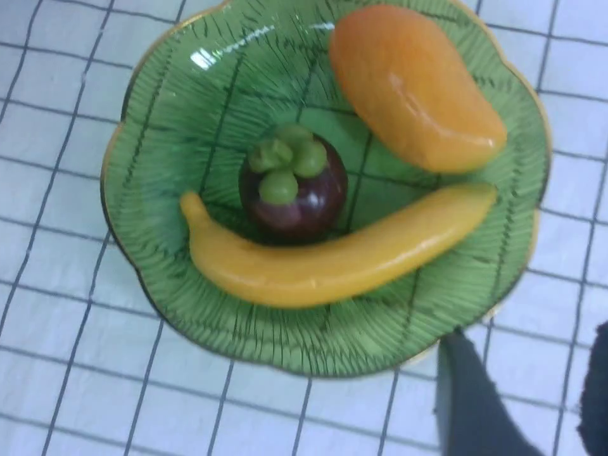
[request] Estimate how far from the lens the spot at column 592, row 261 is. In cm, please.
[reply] 34.2
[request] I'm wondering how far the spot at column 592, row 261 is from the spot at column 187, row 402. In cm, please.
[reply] 25.5
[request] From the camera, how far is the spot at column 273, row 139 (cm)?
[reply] 31.2
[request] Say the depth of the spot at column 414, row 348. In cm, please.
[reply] 30.4
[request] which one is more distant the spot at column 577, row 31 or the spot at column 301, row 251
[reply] spot at column 577, row 31
